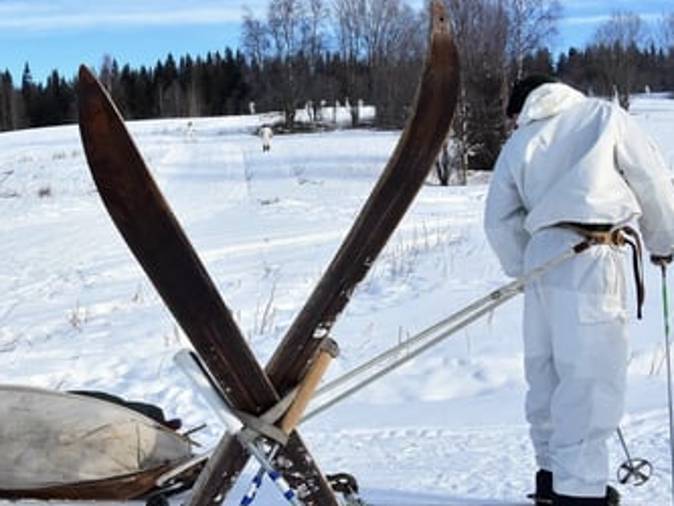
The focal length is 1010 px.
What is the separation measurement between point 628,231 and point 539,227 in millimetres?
369

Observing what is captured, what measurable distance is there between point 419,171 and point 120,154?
2.59ft

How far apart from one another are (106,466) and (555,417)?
2.25 m

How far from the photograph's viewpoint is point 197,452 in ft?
18.7

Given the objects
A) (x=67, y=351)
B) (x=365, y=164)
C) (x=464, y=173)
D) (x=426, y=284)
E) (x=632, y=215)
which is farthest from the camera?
(x=365, y=164)

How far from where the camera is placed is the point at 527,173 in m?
4.47

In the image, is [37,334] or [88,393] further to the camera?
[37,334]

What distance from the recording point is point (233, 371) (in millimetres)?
2477

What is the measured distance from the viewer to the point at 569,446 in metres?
4.28

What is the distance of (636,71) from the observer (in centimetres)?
6483

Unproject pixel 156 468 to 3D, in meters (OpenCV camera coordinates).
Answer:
(-0.93, 1.12, 5.15)

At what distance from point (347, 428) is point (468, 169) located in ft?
73.2

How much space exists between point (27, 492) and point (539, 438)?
8.45ft

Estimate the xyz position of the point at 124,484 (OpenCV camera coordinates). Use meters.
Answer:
(-1.07, 1.17, 5.03)

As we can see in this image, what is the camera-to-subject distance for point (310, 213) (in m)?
18.1

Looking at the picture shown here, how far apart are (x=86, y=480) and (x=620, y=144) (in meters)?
3.01

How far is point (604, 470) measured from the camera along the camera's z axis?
4277mm

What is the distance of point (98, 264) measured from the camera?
13.2 m

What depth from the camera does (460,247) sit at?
12.3 meters

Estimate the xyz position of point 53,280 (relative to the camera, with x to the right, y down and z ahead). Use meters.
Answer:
(-3.48, 0.34, 12.17)

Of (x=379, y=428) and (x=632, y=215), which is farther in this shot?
(x=379, y=428)

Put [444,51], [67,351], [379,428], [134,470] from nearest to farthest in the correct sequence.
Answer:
[444,51] → [134,470] → [379,428] → [67,351]

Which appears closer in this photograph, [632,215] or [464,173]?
[632,215]
